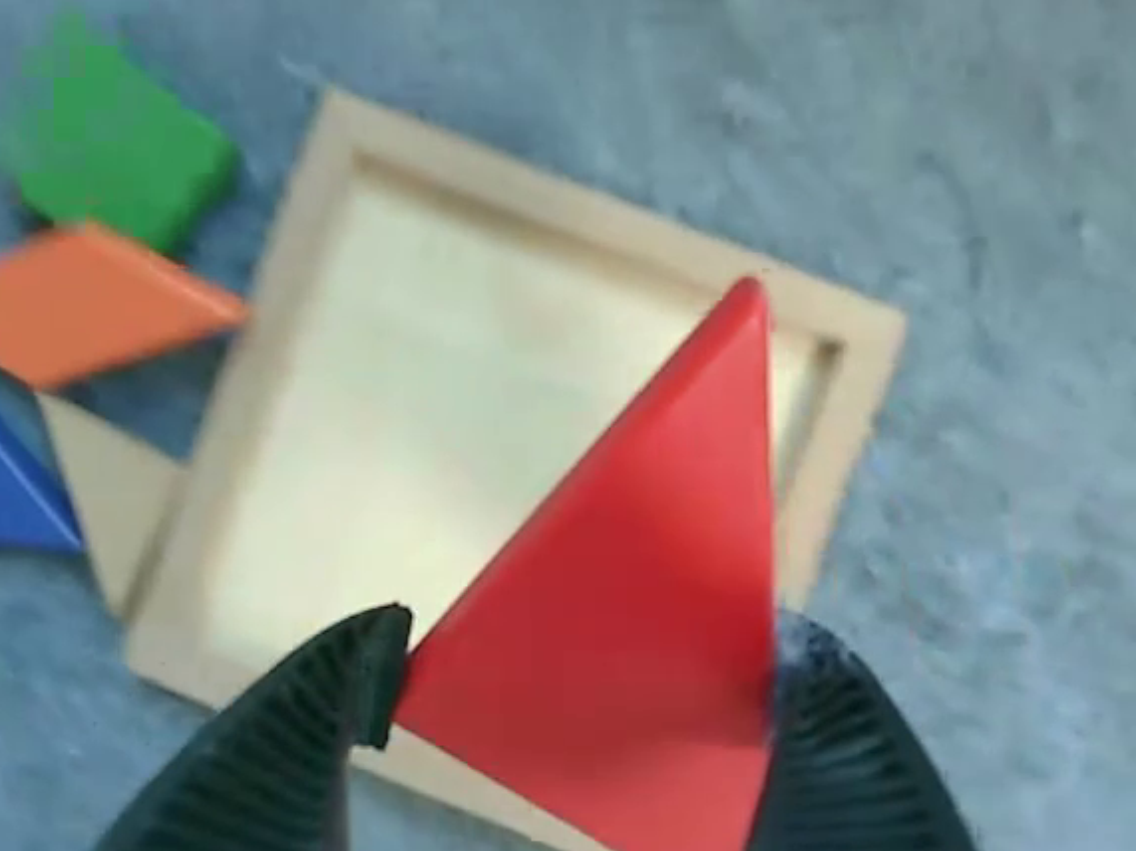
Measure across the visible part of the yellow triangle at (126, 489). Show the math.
Physical size: about 2.2 cm
Endpoints: (76, 506), (180, 471)
Size in pixels = sqrt((180 - 76)^2 + (506 - 471)^2) = 110 px
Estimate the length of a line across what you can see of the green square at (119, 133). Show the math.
Physical size: about 3.4 cm
Endpoints: (51, 220), (157, 86)
Size in pixels = sqrt((157 - 51)^2 + (220 - 86)^2) = 171 px
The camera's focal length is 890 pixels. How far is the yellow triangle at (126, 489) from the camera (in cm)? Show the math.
Depth = focal length * physical size / size in pixels = 890 * 2.2 / 110 = 17.8 cm
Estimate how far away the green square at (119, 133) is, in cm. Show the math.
Depth = focal length * physical size / size in pixels = 890 * 3.4 / 171 = 17.7 cm
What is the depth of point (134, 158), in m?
0.177
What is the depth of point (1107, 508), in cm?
17.9
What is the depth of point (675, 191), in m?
0.182
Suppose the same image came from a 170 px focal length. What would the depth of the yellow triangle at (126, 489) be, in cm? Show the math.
Depth = focal length * physical size / size in pixels = 170 * 2.2 / 110 = 3.4 cm
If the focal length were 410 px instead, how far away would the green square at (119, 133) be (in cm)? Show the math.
Depth = focal length * physical size / size in pixels = 410 * 3.4 / 171 = 8.2 cm
